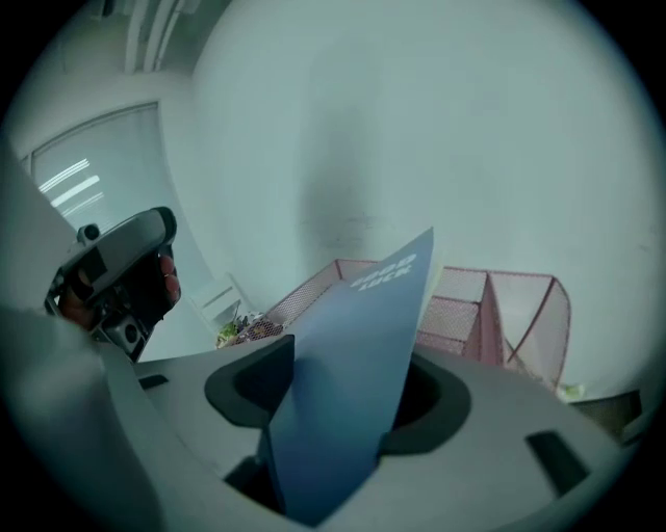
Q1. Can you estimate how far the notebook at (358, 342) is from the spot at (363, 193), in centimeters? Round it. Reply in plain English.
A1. roughly 39 centimeters

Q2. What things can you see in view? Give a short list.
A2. Booklet, pink mesh organizer, gripper, hand-held device, wall, window

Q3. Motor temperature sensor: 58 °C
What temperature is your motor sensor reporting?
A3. My motor temperature sensor reads 58 °C.

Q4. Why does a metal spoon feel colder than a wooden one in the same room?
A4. Metal conducts heat away from the hand faster than wood does, so it feels colder.

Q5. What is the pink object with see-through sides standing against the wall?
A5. It is a mesh organizer with several compartments.

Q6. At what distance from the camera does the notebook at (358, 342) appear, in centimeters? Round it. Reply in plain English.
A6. Roughly 8 centimeters.

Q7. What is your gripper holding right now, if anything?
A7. A blue-grey booklet

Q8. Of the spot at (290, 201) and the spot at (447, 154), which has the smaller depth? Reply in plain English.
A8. Going with the spot at (447, 154).

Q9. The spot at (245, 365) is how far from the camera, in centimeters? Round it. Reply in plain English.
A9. The spot at (245, 365) sits about 5 centimeters away.

